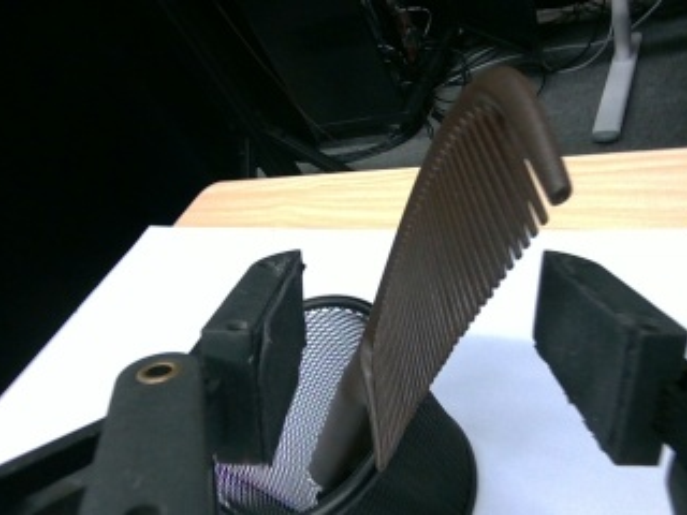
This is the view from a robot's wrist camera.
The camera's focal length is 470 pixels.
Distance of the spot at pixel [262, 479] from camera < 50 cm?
yes
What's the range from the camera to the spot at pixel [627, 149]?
116.8 cm
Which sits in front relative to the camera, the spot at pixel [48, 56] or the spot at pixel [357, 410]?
the spot at pixel [357, 410]
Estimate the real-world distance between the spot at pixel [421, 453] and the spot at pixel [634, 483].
9.5 cm
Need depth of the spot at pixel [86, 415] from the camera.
37.8 cm
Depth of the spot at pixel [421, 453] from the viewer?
16.7 cm
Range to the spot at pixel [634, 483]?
18.2 cm
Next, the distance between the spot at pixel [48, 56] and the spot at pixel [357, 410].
131.8 cm
